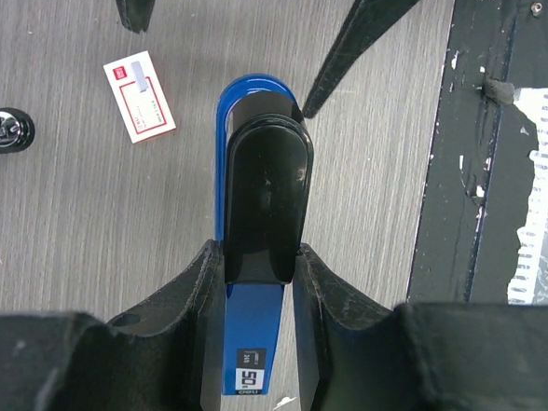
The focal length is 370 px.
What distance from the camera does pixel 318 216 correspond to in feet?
1.098

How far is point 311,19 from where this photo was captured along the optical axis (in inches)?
12.80

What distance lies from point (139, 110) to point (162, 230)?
104 millimetres

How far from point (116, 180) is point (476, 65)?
13.62 inches

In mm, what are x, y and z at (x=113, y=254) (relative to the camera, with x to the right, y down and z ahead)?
(-141, 43, 317)

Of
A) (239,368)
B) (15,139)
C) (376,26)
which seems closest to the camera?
(376,26)

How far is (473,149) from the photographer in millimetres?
347

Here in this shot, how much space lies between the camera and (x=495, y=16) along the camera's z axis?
13.45 inches

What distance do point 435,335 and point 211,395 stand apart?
0.077m

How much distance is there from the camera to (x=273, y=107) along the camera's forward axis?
111 mm

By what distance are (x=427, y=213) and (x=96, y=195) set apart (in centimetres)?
30.0

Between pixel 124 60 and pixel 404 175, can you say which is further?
pixel 404 175

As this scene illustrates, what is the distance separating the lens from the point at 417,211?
0.345 metres

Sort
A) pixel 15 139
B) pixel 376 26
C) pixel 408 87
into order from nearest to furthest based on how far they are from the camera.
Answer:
pixel 376 26 → pixel 15 139 → pixel 408 87

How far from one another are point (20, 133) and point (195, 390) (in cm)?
31.2

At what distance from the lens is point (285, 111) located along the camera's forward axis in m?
0.111

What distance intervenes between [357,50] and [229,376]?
0.148 metres

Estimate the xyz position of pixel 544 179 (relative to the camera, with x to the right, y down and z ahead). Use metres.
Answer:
(0.260, -0.025, 0.353)

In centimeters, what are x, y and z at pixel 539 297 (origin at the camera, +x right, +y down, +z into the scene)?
(25.9, 9.0, 35.9)

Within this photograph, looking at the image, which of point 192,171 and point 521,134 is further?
point 521,134

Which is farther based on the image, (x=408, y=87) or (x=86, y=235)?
(x=408, y=87)

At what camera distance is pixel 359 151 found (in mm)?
336

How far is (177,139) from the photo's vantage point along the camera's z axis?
318 millimetres
